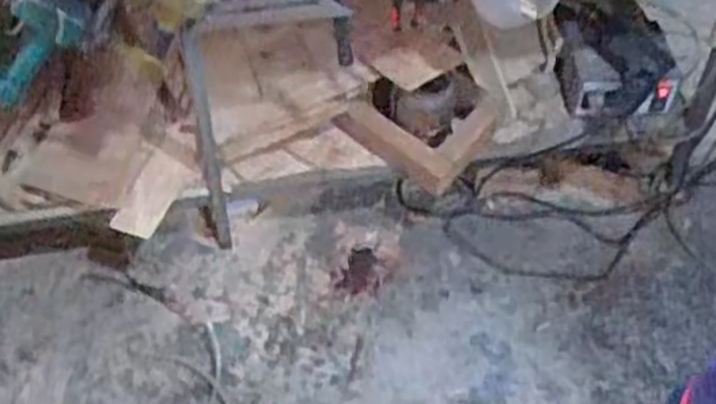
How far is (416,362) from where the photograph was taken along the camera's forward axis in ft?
5.075

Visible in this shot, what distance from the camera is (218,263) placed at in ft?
5.583

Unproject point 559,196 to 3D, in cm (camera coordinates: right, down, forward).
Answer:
(39.1, -1.1, 174.5)

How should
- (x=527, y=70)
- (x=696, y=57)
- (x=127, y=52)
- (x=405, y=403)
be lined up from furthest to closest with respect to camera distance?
1. (x=696, y=57)
2. (x=527, y=70)
3. (x=405, y=403)
4. (x=127, y=52)

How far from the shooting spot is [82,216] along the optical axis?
1.584m

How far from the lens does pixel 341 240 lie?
5.701 feet

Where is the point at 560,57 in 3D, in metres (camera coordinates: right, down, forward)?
(0.389, -0.277, 1.707)

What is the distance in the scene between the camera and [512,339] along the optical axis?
159.7 centimetres

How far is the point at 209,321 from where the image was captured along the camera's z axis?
5.287 ft

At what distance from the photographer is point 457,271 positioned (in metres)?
1.686

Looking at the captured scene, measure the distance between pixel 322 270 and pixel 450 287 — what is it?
0.238m

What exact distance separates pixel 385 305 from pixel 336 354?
4.96 inches

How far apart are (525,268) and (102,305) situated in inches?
30.29

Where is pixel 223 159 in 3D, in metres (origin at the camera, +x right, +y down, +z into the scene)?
(-0.232, -0.074, 1.567)

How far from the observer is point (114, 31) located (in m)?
1.298

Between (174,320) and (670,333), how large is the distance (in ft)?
2.874

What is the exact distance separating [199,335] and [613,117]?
0.833 meters

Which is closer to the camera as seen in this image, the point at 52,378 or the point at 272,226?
the point at 52,378

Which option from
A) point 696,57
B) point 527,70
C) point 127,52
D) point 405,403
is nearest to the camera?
point 127,52

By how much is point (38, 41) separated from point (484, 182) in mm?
827

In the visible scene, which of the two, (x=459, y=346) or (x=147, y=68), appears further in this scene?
(x=459, y=346)

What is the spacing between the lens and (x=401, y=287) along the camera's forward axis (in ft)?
5.440

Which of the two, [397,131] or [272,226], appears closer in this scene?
[397,131]
